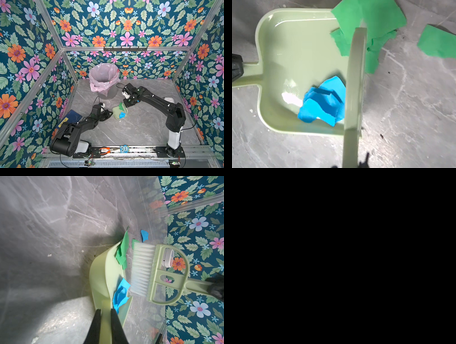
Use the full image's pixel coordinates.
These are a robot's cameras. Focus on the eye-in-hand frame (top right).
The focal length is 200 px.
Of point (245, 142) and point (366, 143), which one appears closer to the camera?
point (366, 143)

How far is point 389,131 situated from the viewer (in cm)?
22.7

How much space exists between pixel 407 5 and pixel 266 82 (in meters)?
0.168

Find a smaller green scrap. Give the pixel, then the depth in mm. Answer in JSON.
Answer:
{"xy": [444, 41], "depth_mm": 192}

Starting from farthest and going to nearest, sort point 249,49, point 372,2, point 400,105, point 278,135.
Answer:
point 278,135
point 249,49
point 400,105
point 372,2

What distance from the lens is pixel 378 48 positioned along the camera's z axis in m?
0.206

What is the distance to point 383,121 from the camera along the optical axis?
22.5 centimetres

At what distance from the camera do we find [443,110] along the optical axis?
209 millimetres

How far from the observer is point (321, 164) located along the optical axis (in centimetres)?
25.5

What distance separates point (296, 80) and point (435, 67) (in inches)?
5.89

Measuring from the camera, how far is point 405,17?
0.638 feet

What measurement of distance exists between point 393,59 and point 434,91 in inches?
2.01

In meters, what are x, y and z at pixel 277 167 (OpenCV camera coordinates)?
(-0.084, 0.098, 0.270)

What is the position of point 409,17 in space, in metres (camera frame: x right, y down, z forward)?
(0.066, -0.062, 0.194)

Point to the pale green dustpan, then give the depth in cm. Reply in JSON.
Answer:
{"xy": [293, 49], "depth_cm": 22.5}

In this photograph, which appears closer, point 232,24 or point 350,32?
point 350,32

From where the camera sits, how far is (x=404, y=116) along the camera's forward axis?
0.219 m

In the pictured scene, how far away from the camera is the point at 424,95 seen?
21.0 centimetres

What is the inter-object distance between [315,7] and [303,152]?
163 mm
